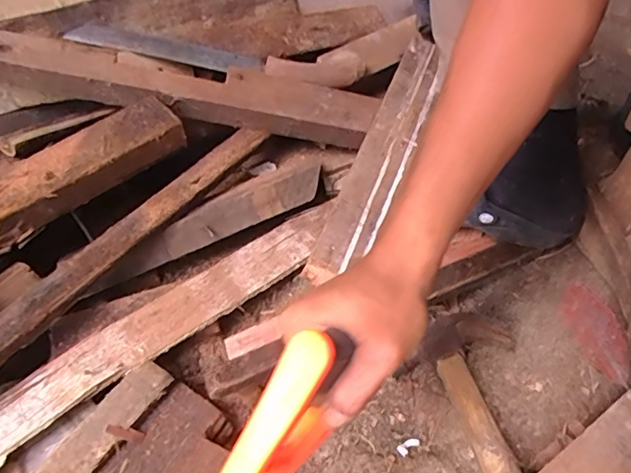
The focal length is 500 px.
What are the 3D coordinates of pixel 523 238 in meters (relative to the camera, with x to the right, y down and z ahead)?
(0.243, 0.002, 0.577)

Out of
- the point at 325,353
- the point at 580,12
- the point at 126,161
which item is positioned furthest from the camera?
the point at 126,161

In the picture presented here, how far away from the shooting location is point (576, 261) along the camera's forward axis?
0.588 meters

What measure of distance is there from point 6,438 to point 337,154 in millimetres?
474

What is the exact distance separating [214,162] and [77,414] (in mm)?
292

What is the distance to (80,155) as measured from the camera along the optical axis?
51.8 cm

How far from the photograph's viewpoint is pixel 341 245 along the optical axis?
489 millimetres

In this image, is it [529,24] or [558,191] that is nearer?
[529,24]

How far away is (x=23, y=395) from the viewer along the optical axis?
470mm

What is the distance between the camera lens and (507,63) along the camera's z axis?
1.050 feet

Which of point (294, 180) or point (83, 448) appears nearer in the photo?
point (83, 448)

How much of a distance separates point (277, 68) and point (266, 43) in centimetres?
6.4

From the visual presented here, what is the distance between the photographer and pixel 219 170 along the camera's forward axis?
23.03 inches

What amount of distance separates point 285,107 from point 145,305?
0.276m

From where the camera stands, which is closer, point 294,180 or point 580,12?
point 580,12

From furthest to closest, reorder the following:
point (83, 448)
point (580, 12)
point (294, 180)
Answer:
point (294, 180) > point (83, 448) > point (580, 12)

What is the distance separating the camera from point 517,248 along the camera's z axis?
574mm

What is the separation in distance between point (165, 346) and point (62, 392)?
0.313 ft

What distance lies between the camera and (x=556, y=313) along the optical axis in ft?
1.775

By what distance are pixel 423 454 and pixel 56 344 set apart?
1.204 ft

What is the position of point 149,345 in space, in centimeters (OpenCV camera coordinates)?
(-16.2, 10.6, 49.8)

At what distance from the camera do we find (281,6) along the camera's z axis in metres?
0.757

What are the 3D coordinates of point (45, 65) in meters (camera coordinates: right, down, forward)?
(-0.282, -0.179, 0.532)
